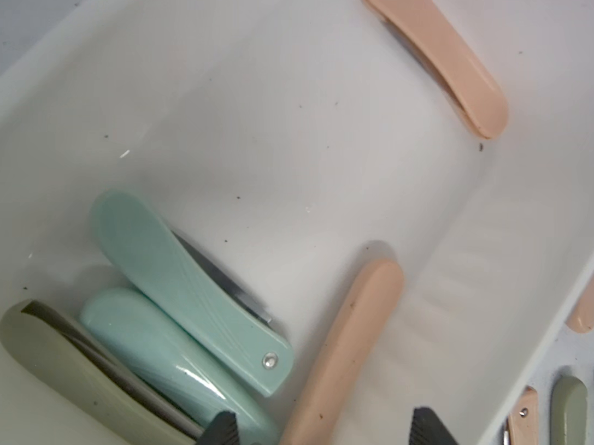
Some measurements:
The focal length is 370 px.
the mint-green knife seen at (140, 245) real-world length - 0.098 meters
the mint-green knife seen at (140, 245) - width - 0.020 meters
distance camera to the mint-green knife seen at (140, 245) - 0.133 meters
